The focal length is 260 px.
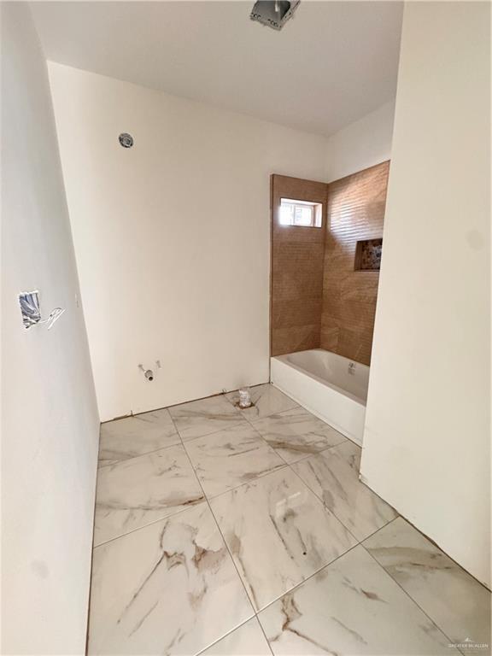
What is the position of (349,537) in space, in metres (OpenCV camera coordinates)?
(0.51, 1.03, 1.25)

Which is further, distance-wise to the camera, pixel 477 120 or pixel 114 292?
pixel 114 292

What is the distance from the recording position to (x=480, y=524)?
1053mm

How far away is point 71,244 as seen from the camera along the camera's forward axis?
178 centimetres

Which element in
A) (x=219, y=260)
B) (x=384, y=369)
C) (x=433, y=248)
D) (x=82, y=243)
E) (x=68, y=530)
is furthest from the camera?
(x=219, y=260)

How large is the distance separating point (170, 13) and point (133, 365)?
224 centimetres

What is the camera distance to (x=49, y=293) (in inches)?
41.4

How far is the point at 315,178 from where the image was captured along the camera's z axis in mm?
2686

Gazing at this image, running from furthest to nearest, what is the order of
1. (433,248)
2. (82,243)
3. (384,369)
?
(82,243) → (384,369) → (433,248)

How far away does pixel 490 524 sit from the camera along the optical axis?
102 centimetres

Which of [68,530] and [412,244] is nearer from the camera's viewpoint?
[68,530]

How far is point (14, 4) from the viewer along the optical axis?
107cm

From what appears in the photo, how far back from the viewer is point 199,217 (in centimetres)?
222

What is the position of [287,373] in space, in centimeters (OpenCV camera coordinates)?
(42, 46, 259)

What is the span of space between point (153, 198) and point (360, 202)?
6.06ft

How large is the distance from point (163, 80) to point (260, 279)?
1.67 meters

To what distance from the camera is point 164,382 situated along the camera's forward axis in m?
2.36

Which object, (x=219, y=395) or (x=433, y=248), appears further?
(x=219, y=395)

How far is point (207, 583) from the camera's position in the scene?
108 cm

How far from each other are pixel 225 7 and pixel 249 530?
268cm

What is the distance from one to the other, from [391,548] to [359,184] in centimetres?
268

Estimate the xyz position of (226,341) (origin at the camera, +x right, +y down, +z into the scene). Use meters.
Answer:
(-0.19, 0.13, 2.57)

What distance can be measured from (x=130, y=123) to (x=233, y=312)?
1673 mm
